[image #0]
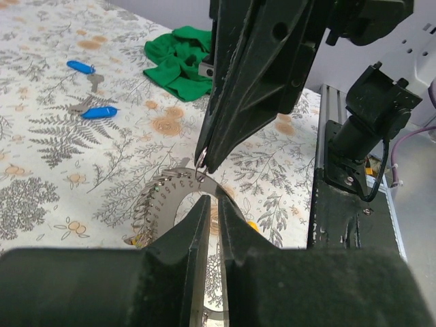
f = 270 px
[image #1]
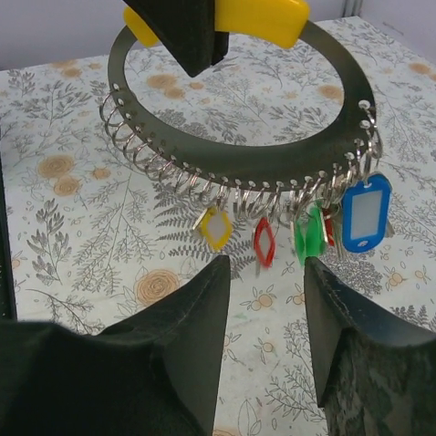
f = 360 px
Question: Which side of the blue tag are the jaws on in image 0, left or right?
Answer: Right.

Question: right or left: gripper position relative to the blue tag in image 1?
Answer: Left.

